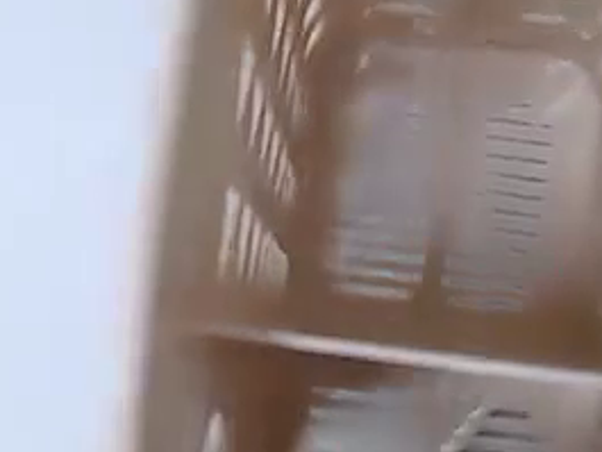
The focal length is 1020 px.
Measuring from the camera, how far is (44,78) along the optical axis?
392 millimetres

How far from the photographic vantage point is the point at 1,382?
408 millimetres

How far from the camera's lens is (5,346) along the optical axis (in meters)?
0.407

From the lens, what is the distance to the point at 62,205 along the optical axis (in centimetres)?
40.3

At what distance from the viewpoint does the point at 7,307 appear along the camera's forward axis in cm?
40.4

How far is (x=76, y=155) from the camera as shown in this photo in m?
0.401

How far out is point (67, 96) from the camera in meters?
0.395

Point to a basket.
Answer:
[528,232]
